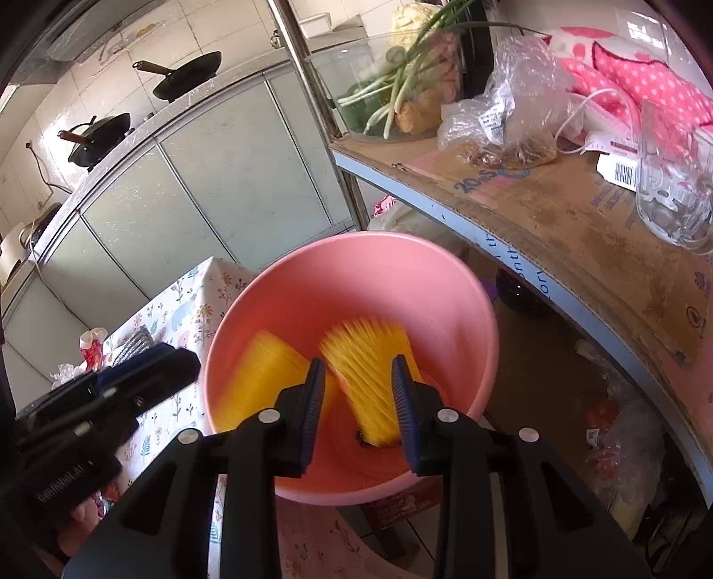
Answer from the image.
**Question:** How far from the camera would you say pixel column 405, row 404 is, in cm? Roughly is fine.
**Answer:** 9

**Question:** Give the 3D distance separating pixel column 525, row 262 and pixel column 405, row 404. Report lengths in cm. Roughly is fine.
**Answer:** 16

**Question:** Quick sanity check: pixel column 278, row 227 more than 70 cm out from the camera?
**Answer:** yes

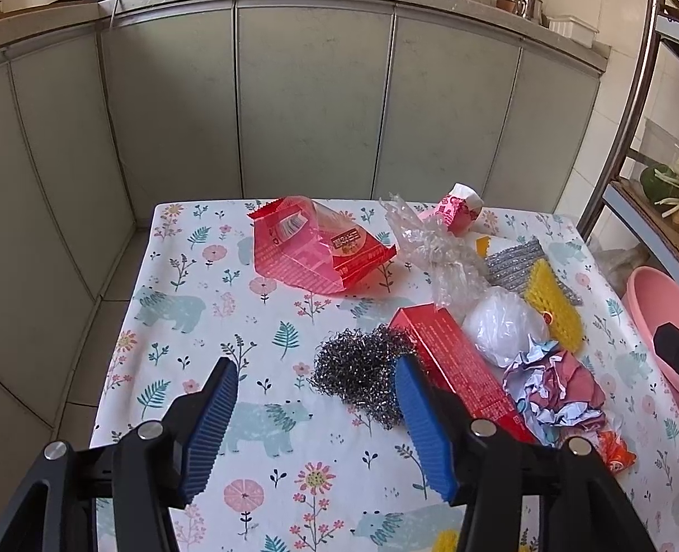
**Question:** How far from the camera would you say pixel column 399, row 185 is, in cm? Roughly is fine.
**Answer:** 105

**Question:** Give the 3D distance separating pixel column 145, row 35 and pixel column 399, row 185. Report lengths in cm. Roughly is fine.
**Answer:** 86

**Question:** Quick sanity check: pixel column 406, row 137 more than 40 cm out from the camera?
**Answer:** yes

